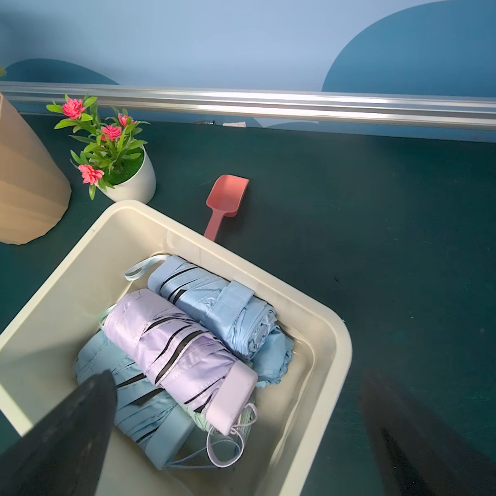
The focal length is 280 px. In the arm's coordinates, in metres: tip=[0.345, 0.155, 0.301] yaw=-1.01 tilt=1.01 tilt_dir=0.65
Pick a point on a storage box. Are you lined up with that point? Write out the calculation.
Storage box: pixel (28, 367)
Going straight down, the gripper lands at: (272, 411)
Offset right in the image ~ -0.251 m
Offset up in the image ~ 0.034 m
Image right, in the arm's axes = (cos(yaw), sin(yaw)) = (cos(-1.01), sin(-1.01)) = (0.532, -0.847)
Image up, in the arm's axes = (-sin(yaw), cos(yaw)) = (0.847, 0.532)
Move = offset right * image right + offset up * image up = -0.251 * (0.532, -0.847) + 0.034 * (0.847, 0.532) = (-0.105, 0.231) m
Target = tip + move = (0.345, 0.155) + (-0.105, 0.231) = (0.240, 0.386) m
Distance to move = sqrt((-0.105)**2 + 0.231**2) = 0.254 m
Lined up (within 0.02 m)? 0.254 >= 0.02, so no
